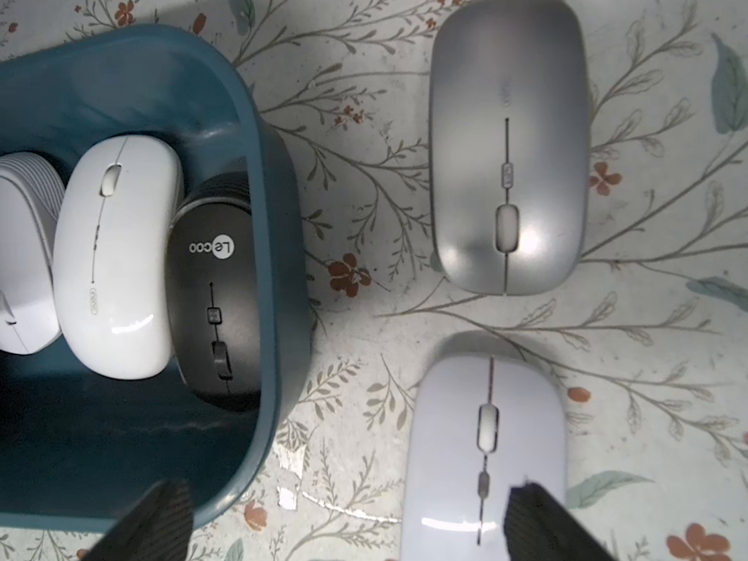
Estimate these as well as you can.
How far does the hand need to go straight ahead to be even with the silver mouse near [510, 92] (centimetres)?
Around 10.4 cm to go.
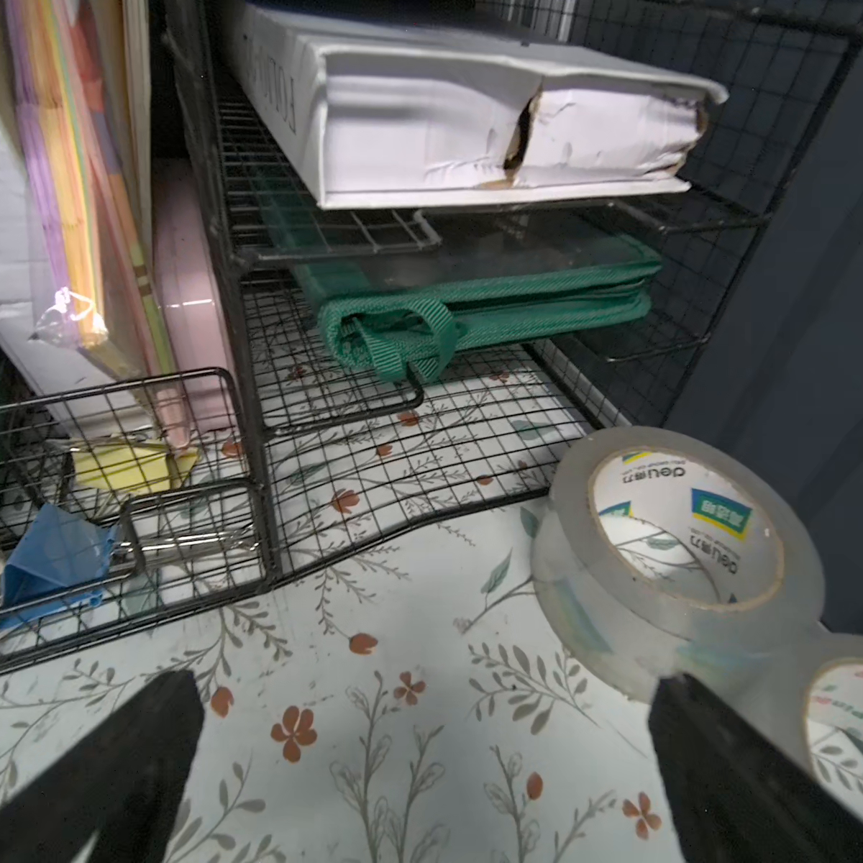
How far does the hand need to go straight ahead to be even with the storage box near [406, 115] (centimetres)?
Around 12.0 cm to go.
